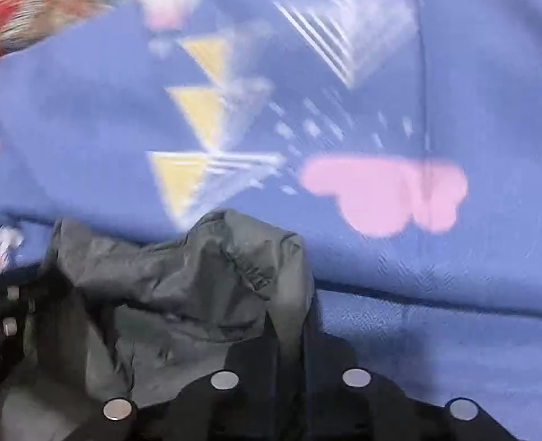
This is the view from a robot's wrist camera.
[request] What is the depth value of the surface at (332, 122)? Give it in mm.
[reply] 179 mm.
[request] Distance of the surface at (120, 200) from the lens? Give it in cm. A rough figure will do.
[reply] 22 cm.
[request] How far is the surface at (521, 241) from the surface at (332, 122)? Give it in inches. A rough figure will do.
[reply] 5 in.
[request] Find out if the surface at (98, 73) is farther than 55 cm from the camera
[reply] Nope.
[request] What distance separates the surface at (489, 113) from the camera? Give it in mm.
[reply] 141 mm.
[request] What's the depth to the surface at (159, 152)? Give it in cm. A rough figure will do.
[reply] 22 cm.
